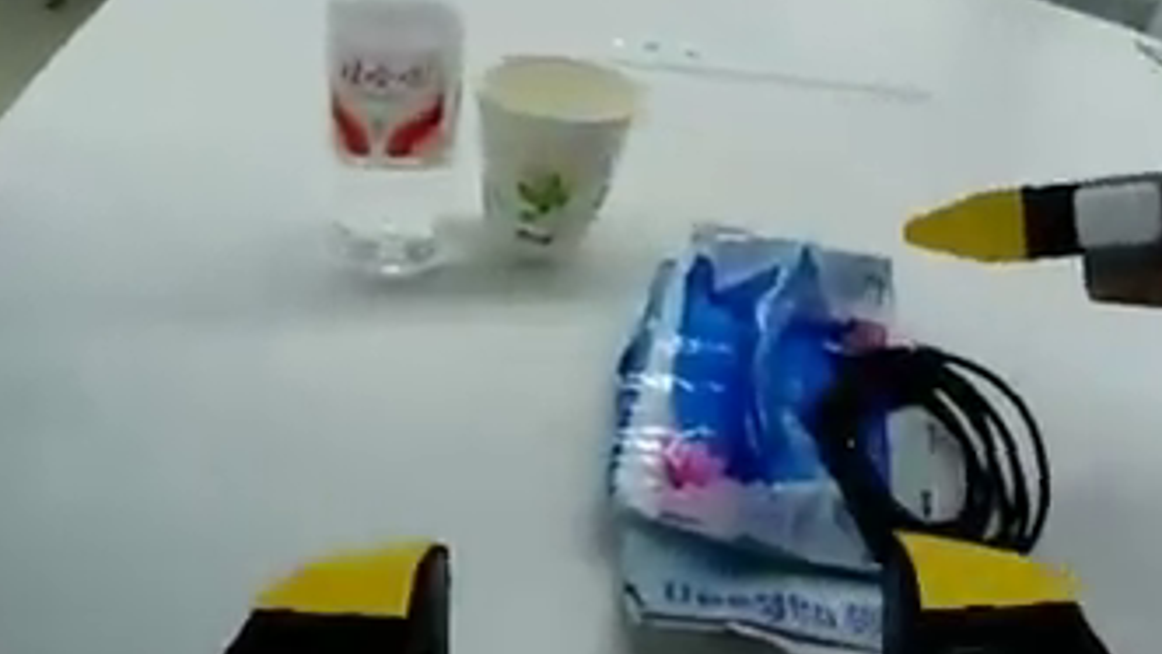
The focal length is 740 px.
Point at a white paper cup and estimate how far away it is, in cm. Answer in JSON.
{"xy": [558, 113], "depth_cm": 31.4}
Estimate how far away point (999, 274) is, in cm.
43.1
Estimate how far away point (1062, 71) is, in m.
0.922
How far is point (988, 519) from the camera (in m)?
0.261
